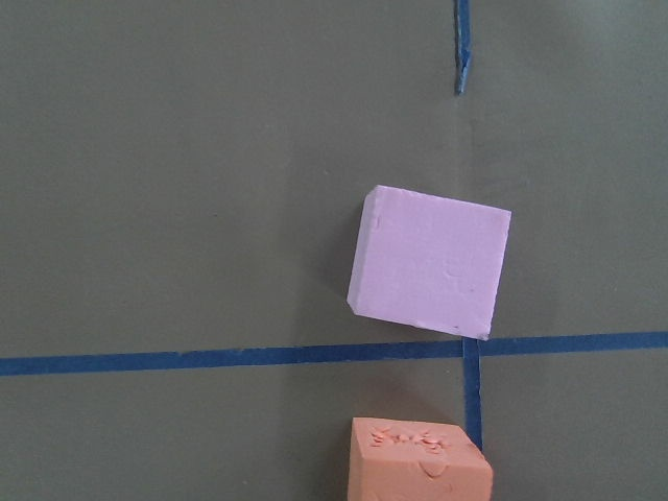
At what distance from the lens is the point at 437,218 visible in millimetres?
219

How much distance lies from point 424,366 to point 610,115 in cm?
18.2

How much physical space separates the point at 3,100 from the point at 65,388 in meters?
0.16

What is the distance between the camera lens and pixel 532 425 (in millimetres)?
282

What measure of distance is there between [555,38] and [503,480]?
25.8 cm

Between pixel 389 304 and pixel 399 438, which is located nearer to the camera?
pixel 389 304

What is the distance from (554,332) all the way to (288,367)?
15.5 centimetres

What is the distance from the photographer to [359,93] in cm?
27.6

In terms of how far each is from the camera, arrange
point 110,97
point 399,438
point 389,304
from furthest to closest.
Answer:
point 110,97 → point 399,438 → point 389,304

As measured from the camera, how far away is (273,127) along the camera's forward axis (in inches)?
10.79

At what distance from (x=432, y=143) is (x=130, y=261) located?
183mm

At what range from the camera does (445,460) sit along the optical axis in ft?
0.73

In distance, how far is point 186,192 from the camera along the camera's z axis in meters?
0.27

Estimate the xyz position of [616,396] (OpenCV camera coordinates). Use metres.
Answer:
(0.165, 0.084, 0.284)

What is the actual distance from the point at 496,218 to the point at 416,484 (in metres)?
0.12

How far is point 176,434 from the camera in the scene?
274 mm

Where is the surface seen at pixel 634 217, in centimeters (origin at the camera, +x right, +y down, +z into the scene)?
(17.5, -2.1, 28.3)

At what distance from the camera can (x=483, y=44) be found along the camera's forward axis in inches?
10.94

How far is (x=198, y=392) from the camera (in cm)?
27.4

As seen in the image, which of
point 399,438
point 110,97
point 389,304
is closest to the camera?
point 389,304

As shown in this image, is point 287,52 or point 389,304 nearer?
point 389,304

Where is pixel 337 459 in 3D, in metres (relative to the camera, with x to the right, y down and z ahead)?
(0.002, 0.118, 0.277)

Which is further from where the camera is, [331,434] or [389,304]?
[331,434]
